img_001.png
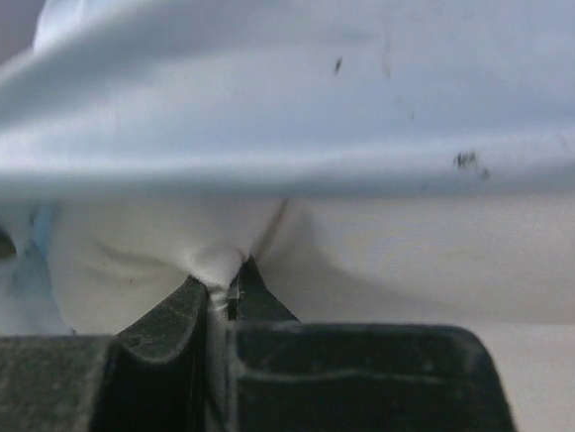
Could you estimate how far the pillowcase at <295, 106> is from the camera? 4.5 inches.
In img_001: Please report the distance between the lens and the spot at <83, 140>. 4.0 inches.
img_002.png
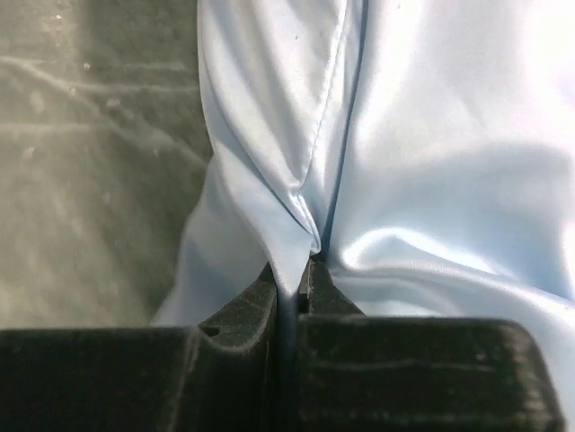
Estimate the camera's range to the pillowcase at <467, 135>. 7.3 inches.
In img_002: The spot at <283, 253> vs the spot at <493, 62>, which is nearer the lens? The spot at <283, 253>.
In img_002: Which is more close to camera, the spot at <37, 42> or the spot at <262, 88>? The spot at <262, 88>.
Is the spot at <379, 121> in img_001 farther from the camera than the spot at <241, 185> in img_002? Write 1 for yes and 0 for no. 0
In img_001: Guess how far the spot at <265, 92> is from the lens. 4.5 inches.
